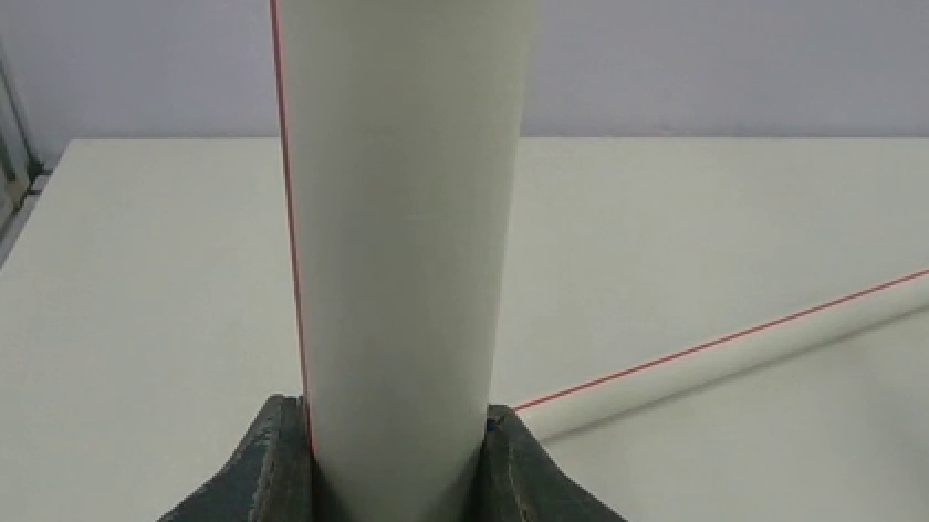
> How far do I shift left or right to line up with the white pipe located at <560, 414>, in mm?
82 millimetres right
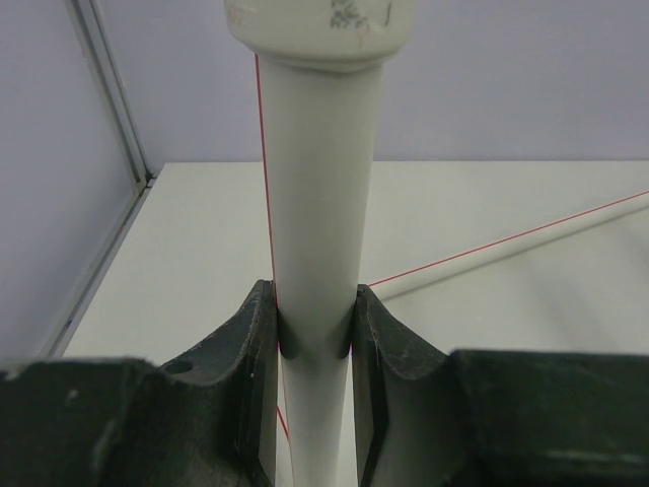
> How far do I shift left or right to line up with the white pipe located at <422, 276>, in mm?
123 millimetres right
